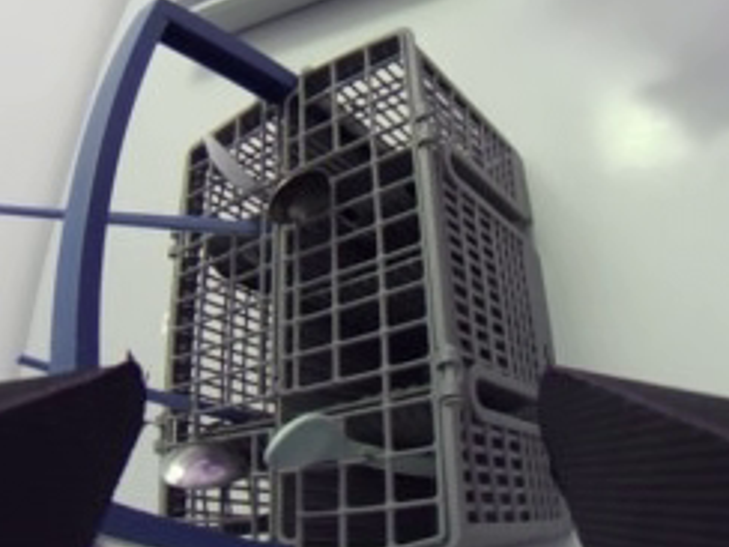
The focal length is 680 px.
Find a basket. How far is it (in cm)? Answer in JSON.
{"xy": [363, 318], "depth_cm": 25.6}
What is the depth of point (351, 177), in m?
0.284
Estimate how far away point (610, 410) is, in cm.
8.1
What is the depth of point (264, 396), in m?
0.256
